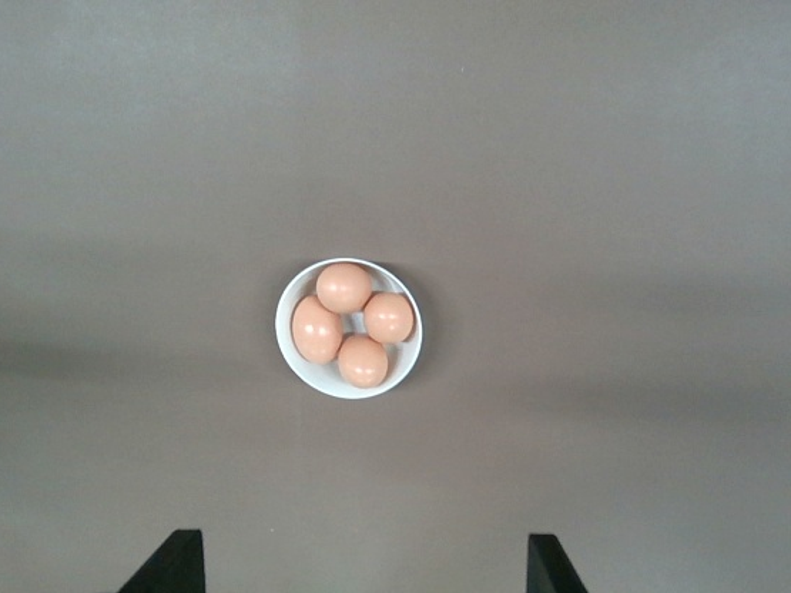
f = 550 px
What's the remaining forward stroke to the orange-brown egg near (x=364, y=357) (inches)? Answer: 11.5 inches from the fingertips.
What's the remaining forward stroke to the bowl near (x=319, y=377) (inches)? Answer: 12.3 inches from the fingertips.
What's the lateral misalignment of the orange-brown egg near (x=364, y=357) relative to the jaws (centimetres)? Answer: My estimate is 2.1 centimetres left.
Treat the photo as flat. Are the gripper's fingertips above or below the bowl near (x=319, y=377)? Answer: The gripper's fingertips appear below the bowl near (x=319, y=377) in the photo.
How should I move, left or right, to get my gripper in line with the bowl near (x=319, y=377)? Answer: I'd say left.
